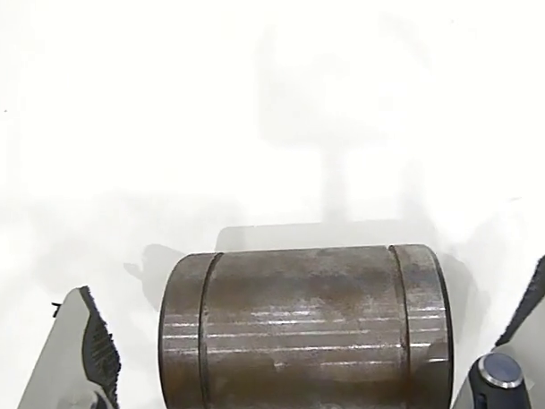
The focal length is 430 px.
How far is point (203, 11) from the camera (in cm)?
13.9
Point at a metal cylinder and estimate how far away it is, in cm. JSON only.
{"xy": [284, 338], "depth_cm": 10.8}
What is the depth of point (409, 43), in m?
0.14
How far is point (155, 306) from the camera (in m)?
0.16
